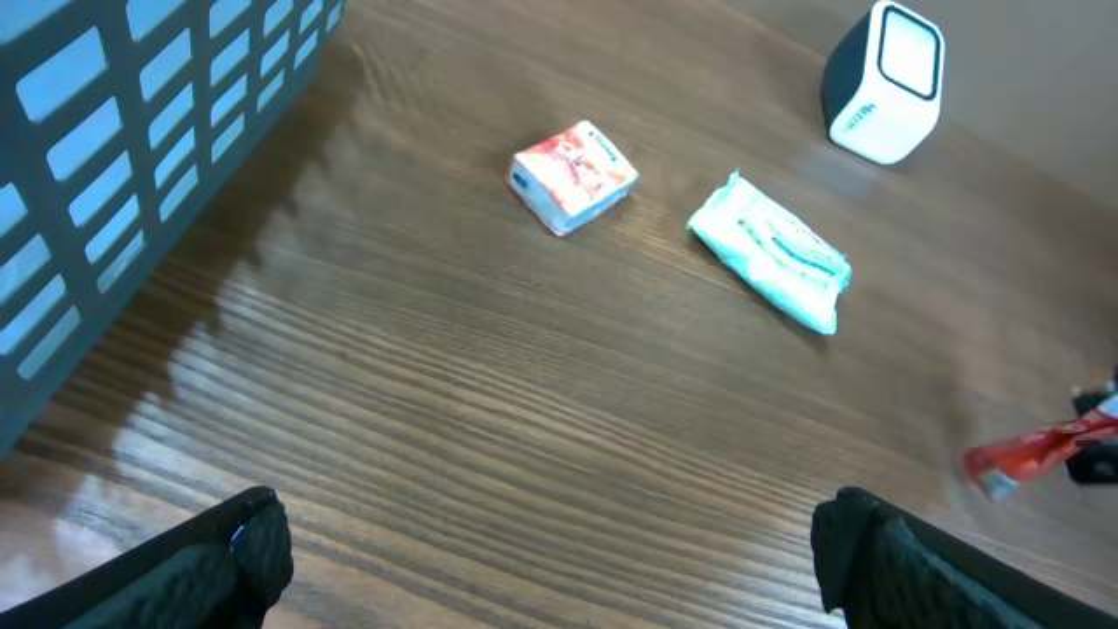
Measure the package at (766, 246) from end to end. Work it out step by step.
Actual size ~ 11.1 cm
Edges: (709, 199), (836, 303)
Apparent size = sqrt((836 - 709)**2 + (303 - 199)**2) = 164 px
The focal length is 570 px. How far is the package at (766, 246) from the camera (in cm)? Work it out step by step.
Distance = focal length * actual size / apparent size = 570 * 11.1 / 164 = 38.6 cm
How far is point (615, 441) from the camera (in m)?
0.307
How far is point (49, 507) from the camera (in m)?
0.208
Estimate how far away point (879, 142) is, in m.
0.534
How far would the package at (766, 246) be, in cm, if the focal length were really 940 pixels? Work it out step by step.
Distance = focal length * actual size / apparent size = 940 * 11.1 / 164 = 63.6 cm
